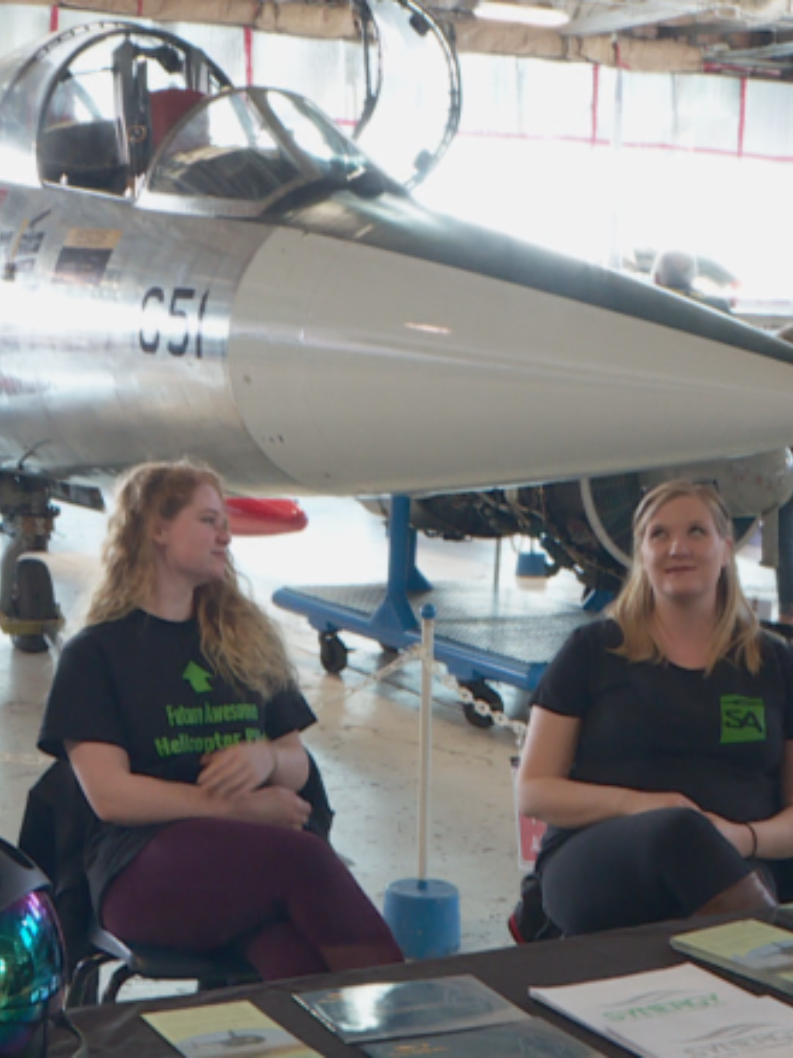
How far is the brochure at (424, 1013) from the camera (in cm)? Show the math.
Endpoints: (294, 997), (526, 1018)
Real size: about 26.9 cm
Size in pixels = sqrt((526 - 294)^2 + (1018 - 997)^2) = 233 px
Focal length: about 1580 px
Depth = focal length * real size / size in pixels = 1580 * 26.9 / 233 = 182.4 cm
